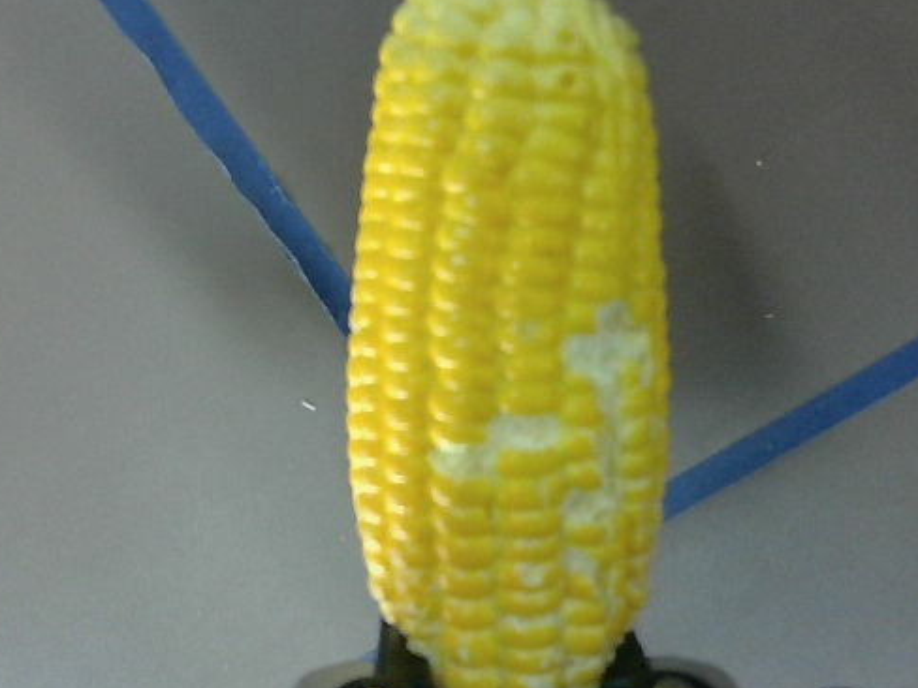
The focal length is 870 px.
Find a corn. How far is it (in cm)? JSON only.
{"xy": [508, 380], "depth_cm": 11.3}
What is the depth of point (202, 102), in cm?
20.4
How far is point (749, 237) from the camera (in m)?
0.209
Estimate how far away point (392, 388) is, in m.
0.119
